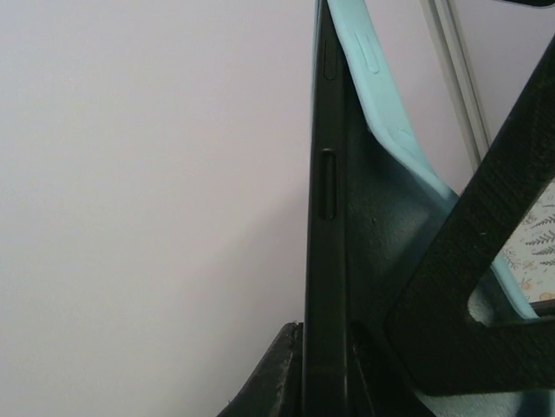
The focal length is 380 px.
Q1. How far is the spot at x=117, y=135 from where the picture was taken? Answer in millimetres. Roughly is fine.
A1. 303 millimetres.

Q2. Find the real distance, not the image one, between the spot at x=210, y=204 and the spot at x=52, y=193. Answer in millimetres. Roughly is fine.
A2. 120 millimetres

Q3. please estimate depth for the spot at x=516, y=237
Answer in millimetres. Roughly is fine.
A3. Roughly 436 millimetres.

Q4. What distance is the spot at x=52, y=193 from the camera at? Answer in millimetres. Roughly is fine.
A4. Estimated at 284 millimetres.

